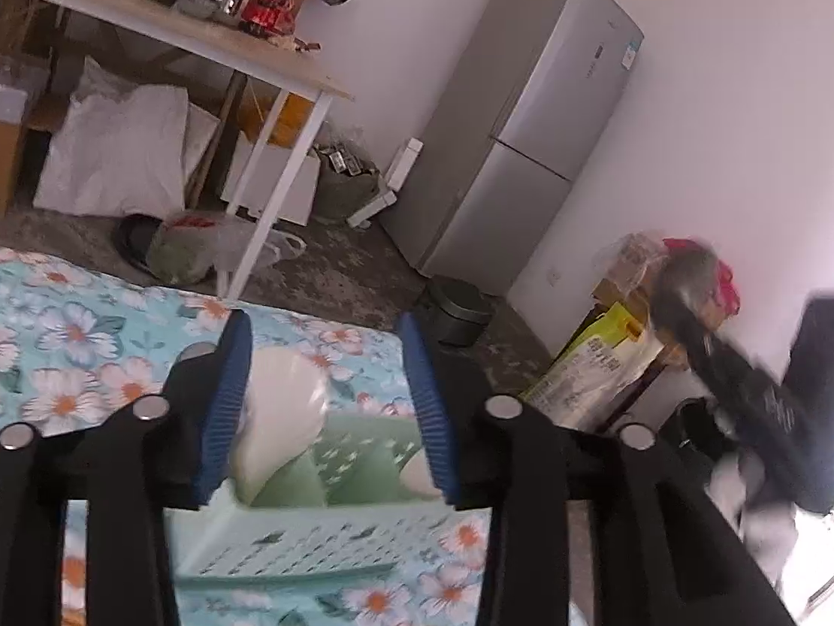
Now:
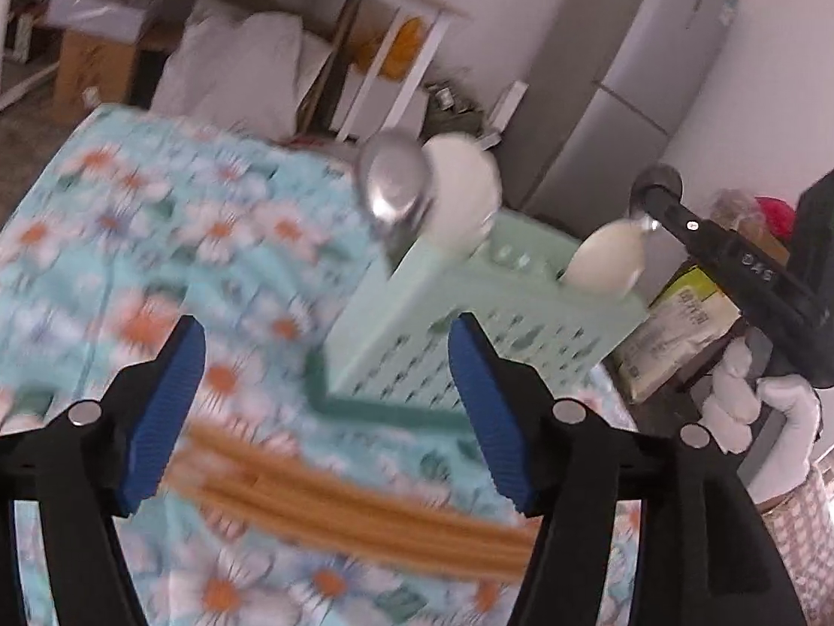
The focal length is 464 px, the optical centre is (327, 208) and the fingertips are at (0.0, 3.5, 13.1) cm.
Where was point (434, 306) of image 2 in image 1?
[249, 533]
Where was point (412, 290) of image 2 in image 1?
[221, 524]
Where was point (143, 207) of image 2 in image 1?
out of view
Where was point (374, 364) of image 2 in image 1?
[211, 560]
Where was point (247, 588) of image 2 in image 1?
out of view
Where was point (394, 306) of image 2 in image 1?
[210, 533]
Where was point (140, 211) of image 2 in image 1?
out of view
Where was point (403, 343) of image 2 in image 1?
[231, 550]
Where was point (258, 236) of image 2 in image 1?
[104, 407]
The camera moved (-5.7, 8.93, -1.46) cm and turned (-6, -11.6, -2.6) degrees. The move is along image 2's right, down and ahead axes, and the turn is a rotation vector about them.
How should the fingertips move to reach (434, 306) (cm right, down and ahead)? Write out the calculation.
In image 1: (249, 533)
Lens distortion: too large to triangulate
Depth ≈ 21.7 cm
Right of the camera ≈ 5.2 cm
Down from the camera ≈ 4.7 cm
From the fingertips = (right, down, depth) − fingertips = (5.2, 4.7, 21.7) − (0.0, 3.5, 13.1) = (5.2, 1.2, 8.6) cm
Between the fingers? no
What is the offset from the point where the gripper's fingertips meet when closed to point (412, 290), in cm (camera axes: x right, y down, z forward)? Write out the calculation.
In image 1: (221, 524)
Lens distortion: too large to triangulate
Depth ≈ 21.3 cm
Right of the camera ≈ 4.0 cm
Down from the camera ≈ 3.9 cm
From the fingertips = (right, down, depth) − fingertips = (4.0, 3.9, 21.3) − (0.0, 3.5, 13.1) = (4.0, 0.4, 8.2) cm
Between the fingers? no
